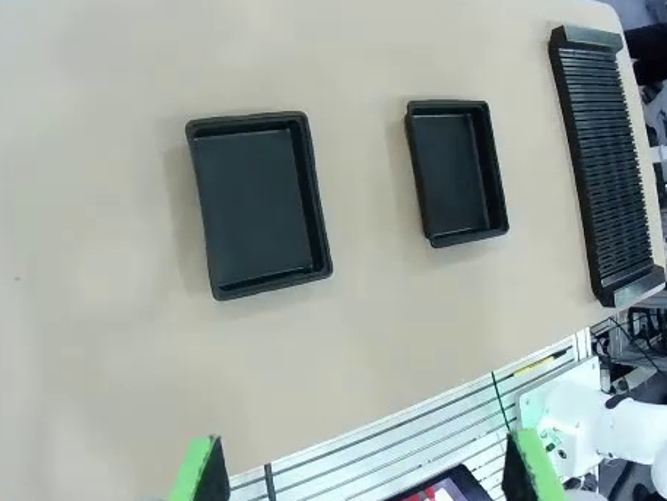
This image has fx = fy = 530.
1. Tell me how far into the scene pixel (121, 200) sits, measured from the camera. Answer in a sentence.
From the viewpoint of this photo, pixel (121, 200) is 52.5 centimeters away.
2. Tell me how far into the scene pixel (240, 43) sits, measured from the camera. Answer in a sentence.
From the viewpoint of this photo, pixel (240, 43) is 57.9 centimeters away.
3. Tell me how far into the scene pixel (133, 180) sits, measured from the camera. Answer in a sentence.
From the viewpoint of this photo, pixel (133, 180) is 52.9 centimeters away.
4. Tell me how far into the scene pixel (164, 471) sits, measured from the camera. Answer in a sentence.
From the viewpoint of this photo, pixel (164, 471) is 53.4 centimeters away.
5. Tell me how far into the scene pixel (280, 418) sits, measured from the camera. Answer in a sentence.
From the viewpoint of this photo, pixel (280, 418) is 59.4 centimeters away.
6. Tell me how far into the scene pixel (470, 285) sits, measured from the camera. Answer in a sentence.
From the viewpoint of this photo, pixel (470, 285) is 71.2 centimeters away.
